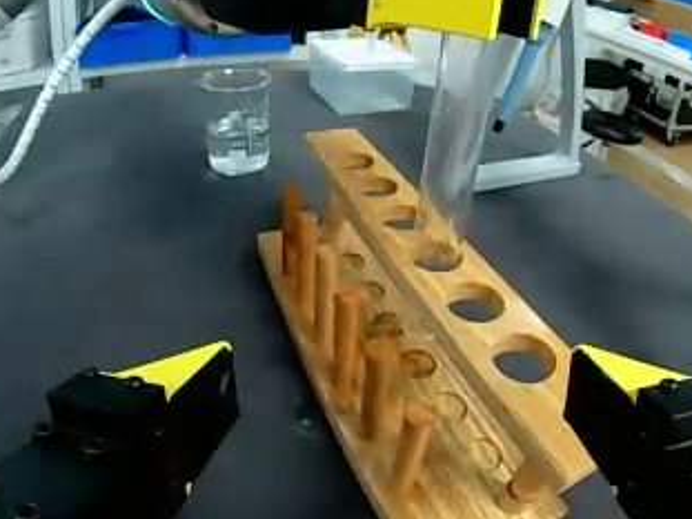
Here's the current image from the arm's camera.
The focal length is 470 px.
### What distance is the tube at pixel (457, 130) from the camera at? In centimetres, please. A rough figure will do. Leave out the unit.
16

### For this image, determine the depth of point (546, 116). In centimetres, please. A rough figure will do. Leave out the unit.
216

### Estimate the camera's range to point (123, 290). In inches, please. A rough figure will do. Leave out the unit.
11

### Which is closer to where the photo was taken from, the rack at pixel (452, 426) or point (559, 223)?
rack at pixel (452, 426)

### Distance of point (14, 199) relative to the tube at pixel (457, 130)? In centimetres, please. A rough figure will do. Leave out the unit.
41

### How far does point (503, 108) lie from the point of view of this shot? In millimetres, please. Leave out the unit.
313

